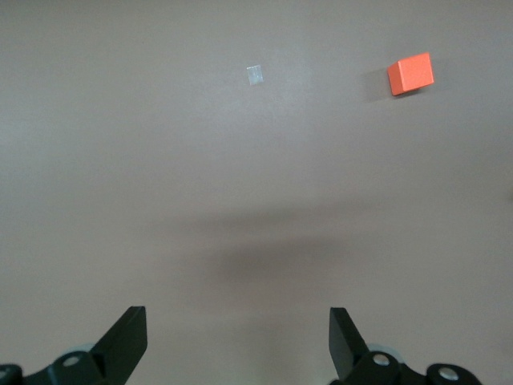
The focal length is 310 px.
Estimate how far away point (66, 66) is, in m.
0.552
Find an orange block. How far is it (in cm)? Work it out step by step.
Position in the image: (410, 74)
Endpoints: (406, 57), (415, 89)
Apparent span = sqrt((415 - 406)**2 + (89 - 57)**2) = 33 px
True span ~ 5.2 cm
Depth = focal length * true span / apparent span = 310 * 5.2 / 33 = 48.8 cm
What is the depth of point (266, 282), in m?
0.609
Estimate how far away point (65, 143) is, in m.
0.576
